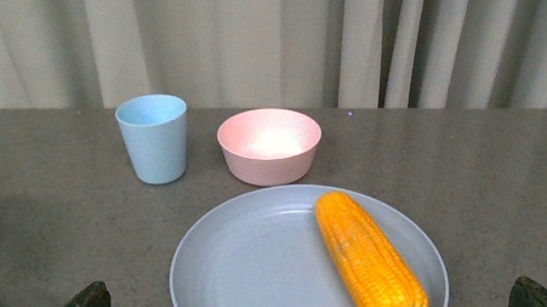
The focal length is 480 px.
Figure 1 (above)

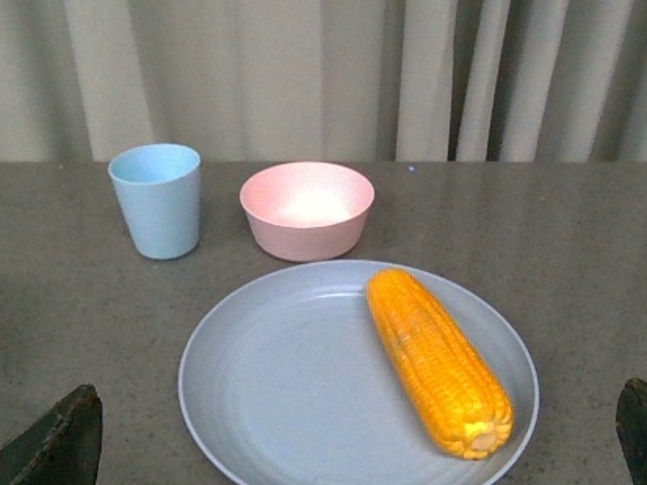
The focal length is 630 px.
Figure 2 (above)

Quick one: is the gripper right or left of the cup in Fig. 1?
right
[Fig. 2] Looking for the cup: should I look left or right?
left
